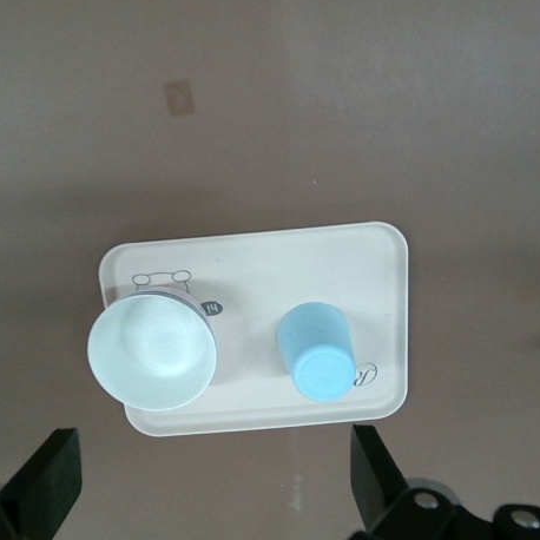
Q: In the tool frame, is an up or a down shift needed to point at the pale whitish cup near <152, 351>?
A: down
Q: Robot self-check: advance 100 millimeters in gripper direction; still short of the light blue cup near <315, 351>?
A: yep
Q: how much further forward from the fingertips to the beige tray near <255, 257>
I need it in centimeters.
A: 29.8 centimeters
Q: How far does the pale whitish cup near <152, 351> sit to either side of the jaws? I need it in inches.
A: 3.4 inches left
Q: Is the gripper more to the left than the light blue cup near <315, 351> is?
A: yep
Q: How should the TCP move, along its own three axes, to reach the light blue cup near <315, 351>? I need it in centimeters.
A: 7.0 centimeters right; 3.6 centimeters down; 23.0 centimeters forward
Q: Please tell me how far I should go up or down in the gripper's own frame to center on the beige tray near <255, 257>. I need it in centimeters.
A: 4.1 centimeters up
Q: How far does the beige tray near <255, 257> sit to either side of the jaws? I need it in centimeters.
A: 1.8 centimeters right
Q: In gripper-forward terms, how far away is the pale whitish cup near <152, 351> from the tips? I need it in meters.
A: 0.301 meters
